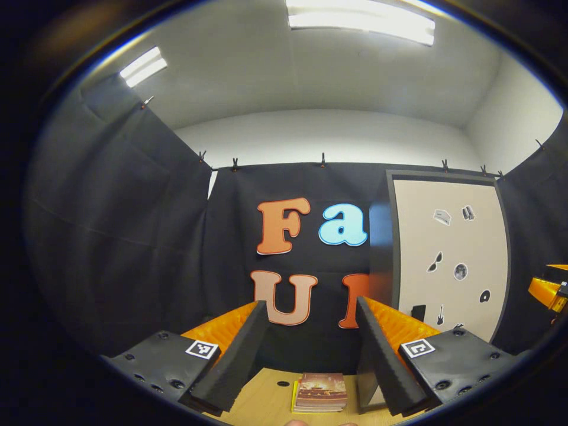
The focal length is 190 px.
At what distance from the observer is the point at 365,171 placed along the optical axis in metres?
0.817

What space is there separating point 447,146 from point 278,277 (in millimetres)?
2162

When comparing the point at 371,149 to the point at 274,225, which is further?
the point at 371,149

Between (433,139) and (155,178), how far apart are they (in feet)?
7.544

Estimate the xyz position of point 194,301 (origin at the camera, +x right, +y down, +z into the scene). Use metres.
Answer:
(-0.410, 0.431, 0.680)

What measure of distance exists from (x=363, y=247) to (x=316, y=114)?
1493 millimetres

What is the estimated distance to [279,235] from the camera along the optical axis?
2.578ft

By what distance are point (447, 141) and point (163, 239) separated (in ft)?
8.353

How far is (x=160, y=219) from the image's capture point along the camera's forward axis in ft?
2.078

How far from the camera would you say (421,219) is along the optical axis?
0.979ft

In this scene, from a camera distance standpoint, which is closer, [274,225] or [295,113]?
[274,225]

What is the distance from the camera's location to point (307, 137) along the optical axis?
1535 millimetres

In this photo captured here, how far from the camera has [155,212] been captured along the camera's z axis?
61.1cm

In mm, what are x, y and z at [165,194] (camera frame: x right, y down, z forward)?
(-499, -85, 679)

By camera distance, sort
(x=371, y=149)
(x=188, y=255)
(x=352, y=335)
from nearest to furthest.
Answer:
(x=352, y=335), (x=188, y=255), (x=371, y=149)

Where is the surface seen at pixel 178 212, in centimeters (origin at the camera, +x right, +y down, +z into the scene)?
(-46.8, -0.5, 74.1)

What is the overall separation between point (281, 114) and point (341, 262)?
161.0 centimetres

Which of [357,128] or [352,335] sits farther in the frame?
[357,128]

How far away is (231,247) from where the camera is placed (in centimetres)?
82.8

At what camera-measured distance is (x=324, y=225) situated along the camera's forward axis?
0.753 meters

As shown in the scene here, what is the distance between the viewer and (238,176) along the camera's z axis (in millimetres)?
935

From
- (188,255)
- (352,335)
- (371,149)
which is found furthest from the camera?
(371,149)

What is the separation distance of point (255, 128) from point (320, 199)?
124.3 cm
